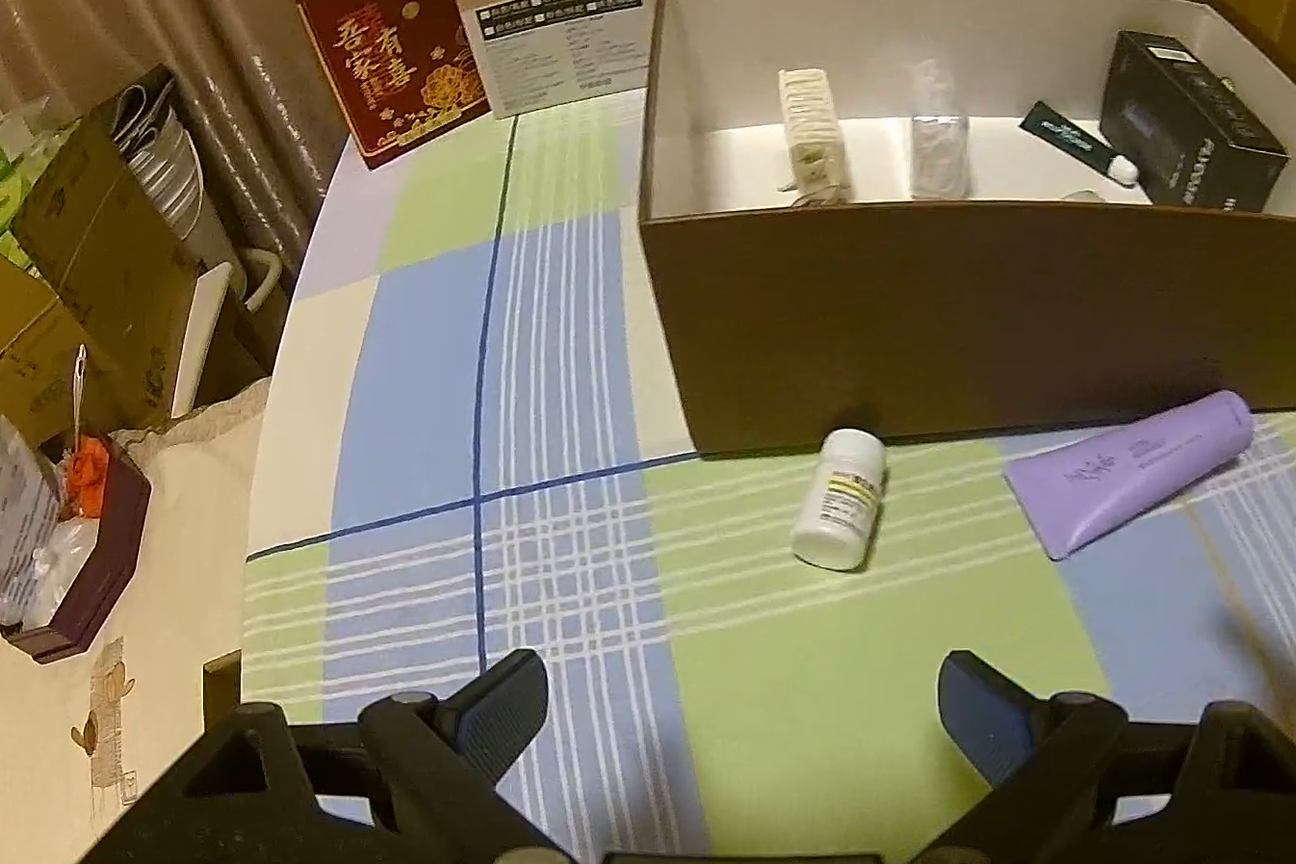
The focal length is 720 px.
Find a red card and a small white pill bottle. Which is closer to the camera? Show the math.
Red card: pixel (391, 58), depth ≈ 37.4 cm
Small white pill bottle: pixel (841, 498), depth ≈ 24.9 cm
Compare the depths: 24.9 < 37.4
Closer to the camera: small white pill bottle
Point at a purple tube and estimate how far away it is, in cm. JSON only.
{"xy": [1134, 472], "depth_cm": 25.3}
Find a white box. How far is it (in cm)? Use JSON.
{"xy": [545, 0], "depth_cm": 37.7}
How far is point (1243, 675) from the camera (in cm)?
21.9
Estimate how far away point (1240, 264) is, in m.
0.196
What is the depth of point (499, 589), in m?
0.268
